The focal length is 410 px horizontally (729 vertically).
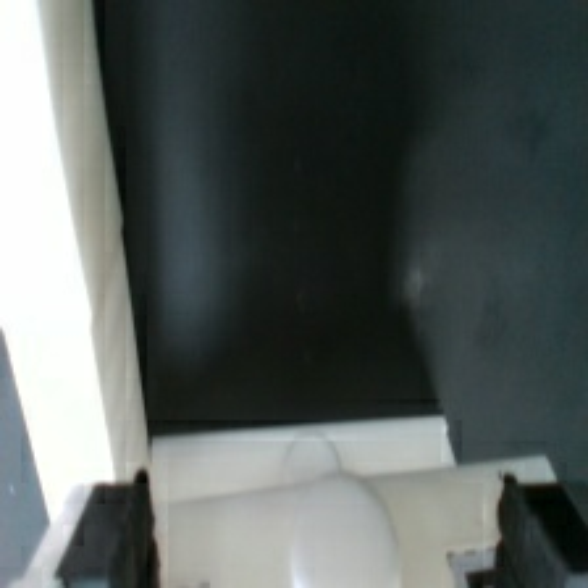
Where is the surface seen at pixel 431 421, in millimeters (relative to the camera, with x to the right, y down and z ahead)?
(53, 29, 164)

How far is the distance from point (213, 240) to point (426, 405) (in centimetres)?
8.9

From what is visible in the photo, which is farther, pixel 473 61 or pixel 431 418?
pixel 431 418

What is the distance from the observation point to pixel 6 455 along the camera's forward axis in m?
0.151

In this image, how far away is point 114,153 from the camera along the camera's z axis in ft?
0.398

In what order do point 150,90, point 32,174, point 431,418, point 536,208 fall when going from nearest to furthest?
point 32,174, point 150,90, point 536,208, point 431,418

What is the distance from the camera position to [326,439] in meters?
0.156

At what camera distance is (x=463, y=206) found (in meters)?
0.136

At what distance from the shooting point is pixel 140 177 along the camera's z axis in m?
0.124

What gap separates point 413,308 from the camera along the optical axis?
0.147 m

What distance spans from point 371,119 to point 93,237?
79 mm

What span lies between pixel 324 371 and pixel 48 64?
0.329 feet

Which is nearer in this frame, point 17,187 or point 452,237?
point 17,187

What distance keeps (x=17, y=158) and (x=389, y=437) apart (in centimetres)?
12.9

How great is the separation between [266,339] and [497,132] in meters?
0.084

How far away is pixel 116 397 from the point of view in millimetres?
123

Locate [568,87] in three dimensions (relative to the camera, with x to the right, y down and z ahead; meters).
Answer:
(0.082, -0.035, 0.127)

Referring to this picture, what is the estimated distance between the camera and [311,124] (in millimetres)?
123

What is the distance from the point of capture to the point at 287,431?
0.523 ft

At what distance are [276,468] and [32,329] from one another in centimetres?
8.2

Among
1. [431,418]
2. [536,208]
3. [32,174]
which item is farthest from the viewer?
[431,418]

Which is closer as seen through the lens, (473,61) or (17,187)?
(17,187)

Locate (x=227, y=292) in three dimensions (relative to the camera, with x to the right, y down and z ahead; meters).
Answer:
(-0.024, 0.001, 0.139)
